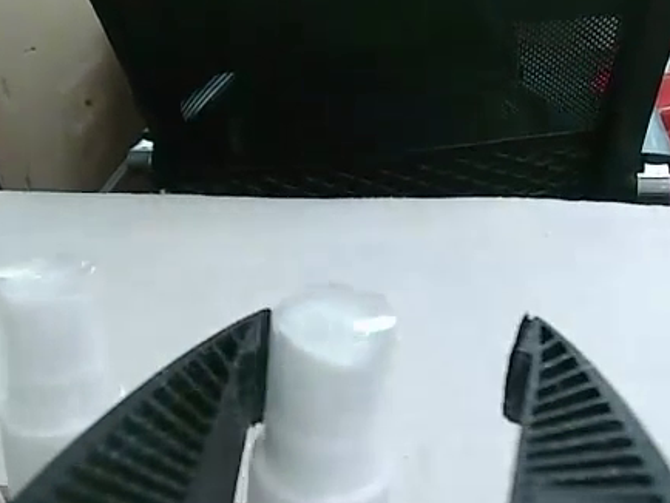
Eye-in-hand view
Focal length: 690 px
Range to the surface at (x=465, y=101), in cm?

57.5 cm

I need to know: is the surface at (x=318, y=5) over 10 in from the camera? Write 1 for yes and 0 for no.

1

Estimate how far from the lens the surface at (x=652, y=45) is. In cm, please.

51.2 cm

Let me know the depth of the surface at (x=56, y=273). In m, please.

0.118 m

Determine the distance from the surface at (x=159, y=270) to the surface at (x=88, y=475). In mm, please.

290 mm

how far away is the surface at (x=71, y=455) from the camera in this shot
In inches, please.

3.7 in

